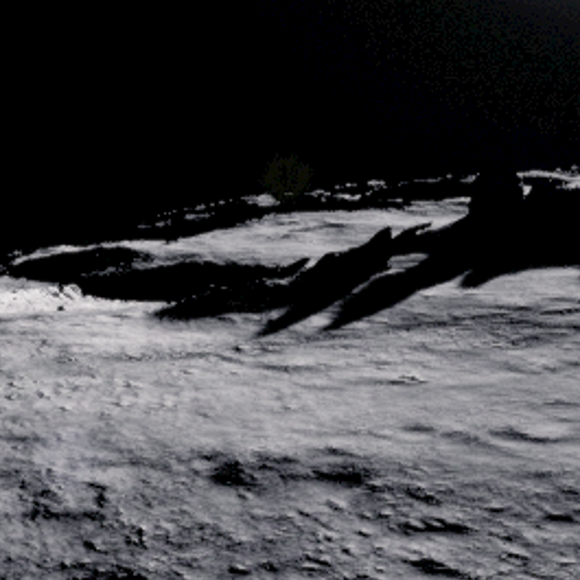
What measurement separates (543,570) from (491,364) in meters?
10.1

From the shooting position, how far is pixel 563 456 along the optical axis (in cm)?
1138

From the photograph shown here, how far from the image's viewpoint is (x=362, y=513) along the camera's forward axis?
988 cm

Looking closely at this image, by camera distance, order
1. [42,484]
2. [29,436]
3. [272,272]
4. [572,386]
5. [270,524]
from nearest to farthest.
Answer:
[270,524] → [42,484] → [29,436] → [572,386] → [272,272]

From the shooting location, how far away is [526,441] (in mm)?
12230

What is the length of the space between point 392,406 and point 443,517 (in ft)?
17.9

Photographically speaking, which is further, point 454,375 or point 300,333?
point 300,333

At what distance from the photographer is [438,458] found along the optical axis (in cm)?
1172

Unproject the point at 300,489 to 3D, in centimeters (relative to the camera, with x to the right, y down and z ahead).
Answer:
(11, 309, 1083)

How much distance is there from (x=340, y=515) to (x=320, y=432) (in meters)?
3.70

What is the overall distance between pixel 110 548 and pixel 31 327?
21.6 meters

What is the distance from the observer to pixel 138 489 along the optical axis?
11195mm

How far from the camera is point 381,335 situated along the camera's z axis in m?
23.6

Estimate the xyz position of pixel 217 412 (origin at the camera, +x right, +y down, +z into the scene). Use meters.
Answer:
(-1.66, 2.76, 15.39)

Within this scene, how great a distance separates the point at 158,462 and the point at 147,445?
110cm

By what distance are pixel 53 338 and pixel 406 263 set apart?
72.0ft

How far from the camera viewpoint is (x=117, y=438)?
1391 centimetres

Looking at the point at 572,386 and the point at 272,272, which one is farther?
the point at 272,272

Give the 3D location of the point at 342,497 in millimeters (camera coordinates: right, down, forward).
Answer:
(709, 3080, 10424)

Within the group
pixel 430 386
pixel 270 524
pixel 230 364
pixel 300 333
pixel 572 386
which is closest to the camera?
pixel 270 524

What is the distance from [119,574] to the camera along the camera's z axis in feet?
28.2

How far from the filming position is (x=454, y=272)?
36035mm
